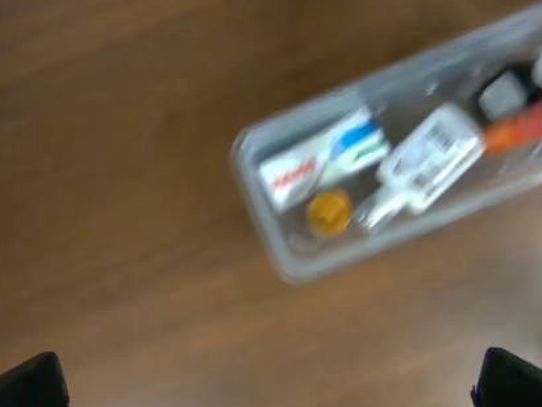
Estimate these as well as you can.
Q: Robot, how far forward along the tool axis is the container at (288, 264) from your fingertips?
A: 31.1 cm
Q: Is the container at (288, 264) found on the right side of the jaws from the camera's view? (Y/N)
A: Y
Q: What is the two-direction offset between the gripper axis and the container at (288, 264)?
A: right: 1.4 cm; down: 16.3 cm
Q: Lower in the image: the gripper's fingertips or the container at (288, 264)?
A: the gripper's fingertips
